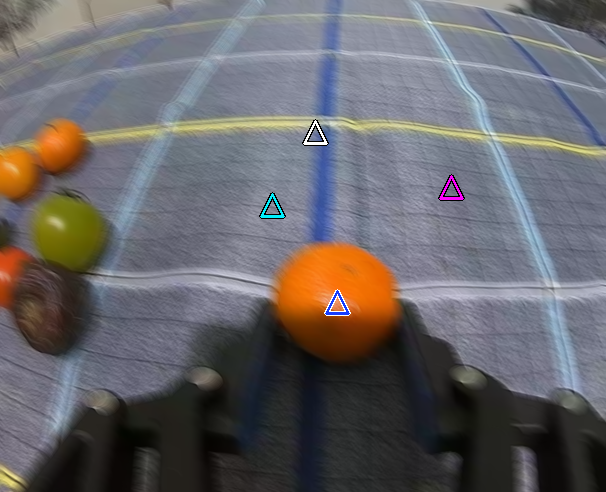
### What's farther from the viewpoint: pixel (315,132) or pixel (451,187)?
pixel (315,132)

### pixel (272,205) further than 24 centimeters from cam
no

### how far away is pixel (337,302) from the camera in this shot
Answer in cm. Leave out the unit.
10.0

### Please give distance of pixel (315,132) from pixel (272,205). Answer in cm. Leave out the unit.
5.9

